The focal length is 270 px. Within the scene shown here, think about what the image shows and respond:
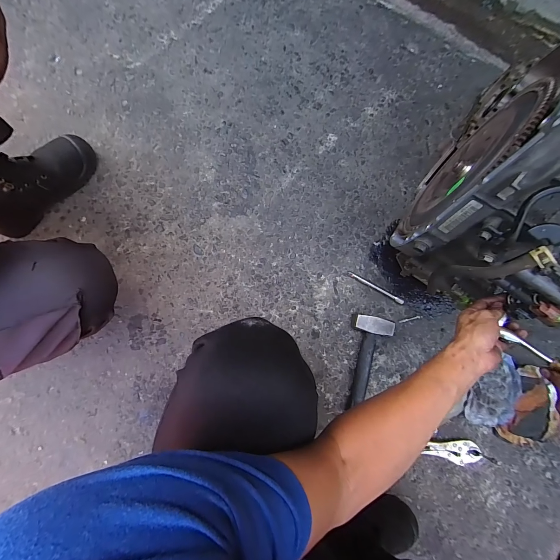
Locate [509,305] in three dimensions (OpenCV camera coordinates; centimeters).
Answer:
(37.9, 4.2, 44.0)

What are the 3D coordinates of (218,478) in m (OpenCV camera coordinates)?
(-0.036, 0.116, 0.156)

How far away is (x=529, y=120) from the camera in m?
0.34

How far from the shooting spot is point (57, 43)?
2.287ft

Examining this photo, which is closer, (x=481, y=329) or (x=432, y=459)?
(x=481, y=329)

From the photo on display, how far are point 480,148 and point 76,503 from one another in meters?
0.63

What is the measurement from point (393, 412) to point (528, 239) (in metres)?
0.28

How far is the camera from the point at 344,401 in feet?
2.08

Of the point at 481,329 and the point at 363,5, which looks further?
the point at 363,5

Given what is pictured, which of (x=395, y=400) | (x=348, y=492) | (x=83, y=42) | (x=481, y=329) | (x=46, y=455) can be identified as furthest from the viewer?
(x=83, y=42)

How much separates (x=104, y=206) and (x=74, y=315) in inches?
16.25

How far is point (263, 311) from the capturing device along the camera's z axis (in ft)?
2.14

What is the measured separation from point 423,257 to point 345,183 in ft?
0.93

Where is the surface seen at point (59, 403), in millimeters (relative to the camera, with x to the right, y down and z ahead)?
(-500, 281, 606)

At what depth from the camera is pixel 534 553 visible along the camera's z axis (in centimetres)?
61.3

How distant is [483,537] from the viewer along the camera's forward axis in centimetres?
61.1

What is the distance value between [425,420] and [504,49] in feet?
3.44

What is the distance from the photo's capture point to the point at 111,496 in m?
0.12

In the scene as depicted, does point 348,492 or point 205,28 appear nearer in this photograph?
point 348,492

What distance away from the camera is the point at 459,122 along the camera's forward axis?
0.69 m

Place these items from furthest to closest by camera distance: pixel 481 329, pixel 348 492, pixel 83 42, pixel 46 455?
pixel 83 42 > pixel 46 455 > pixel 481 329 > pixel 348 492

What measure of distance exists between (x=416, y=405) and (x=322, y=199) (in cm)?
50.1

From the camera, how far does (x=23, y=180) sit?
566mm
